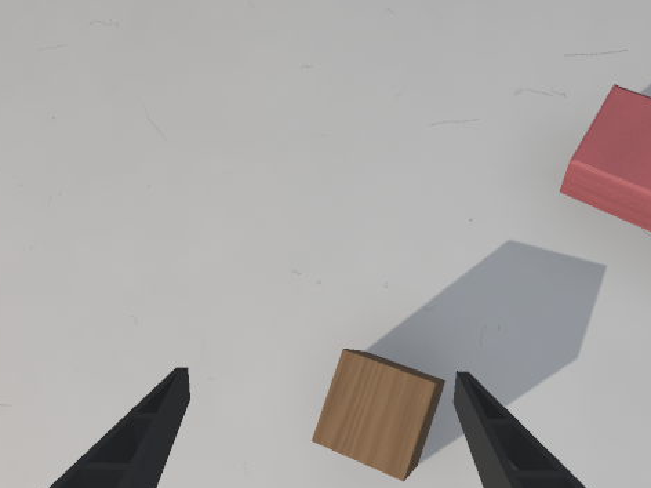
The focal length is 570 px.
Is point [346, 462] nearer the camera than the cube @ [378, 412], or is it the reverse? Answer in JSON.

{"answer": "cube @ [378, 412]"}

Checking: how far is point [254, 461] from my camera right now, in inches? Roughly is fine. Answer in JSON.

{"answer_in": 11}

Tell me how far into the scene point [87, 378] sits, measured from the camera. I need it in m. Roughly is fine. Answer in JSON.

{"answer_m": 0.32}

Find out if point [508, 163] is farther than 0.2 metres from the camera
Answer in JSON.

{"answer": true}

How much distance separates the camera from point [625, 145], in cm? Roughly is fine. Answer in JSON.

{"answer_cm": 22}

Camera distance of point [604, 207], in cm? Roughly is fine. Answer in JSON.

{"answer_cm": 25}

